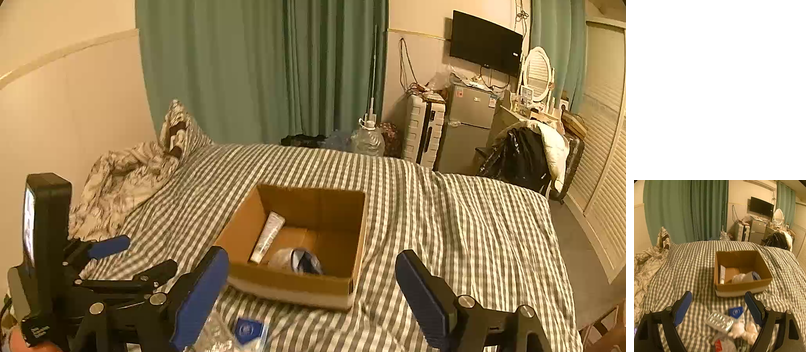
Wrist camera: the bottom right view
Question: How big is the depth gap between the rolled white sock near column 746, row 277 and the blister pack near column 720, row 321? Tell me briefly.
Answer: 6.6 centimetres farther.

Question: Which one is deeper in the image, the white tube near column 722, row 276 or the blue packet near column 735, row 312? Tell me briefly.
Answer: The white tube is deeper.

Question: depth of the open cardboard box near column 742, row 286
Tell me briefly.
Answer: Looks like 26.5 centimetres.

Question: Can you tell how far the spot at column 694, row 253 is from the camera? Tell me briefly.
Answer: 53.7 centimetres.

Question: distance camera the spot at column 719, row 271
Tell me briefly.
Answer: It's 39.9 centimetres away.

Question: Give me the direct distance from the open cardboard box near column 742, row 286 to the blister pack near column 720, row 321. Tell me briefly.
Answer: ~14.8 centimetres

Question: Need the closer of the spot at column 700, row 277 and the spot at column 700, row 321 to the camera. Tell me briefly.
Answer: The spot at column 700, row 321 is the nearer one.

